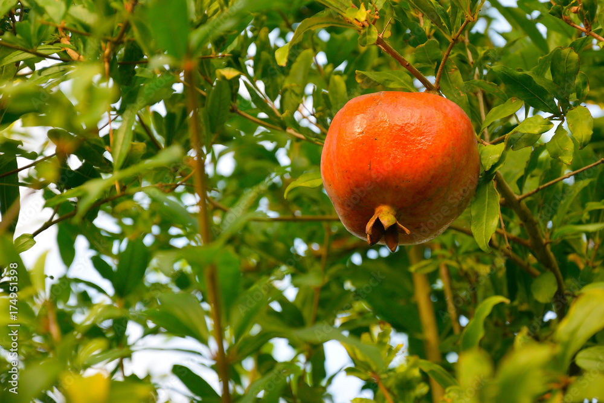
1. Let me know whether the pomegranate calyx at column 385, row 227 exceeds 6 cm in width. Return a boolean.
false
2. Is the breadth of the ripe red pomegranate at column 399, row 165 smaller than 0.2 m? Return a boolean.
true
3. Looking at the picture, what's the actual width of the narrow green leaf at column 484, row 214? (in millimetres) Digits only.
15
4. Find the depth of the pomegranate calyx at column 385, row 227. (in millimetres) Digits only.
453
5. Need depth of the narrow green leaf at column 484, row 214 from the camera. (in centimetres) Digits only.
46.5
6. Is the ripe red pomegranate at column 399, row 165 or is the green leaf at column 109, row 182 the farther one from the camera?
ripe red pomegranate
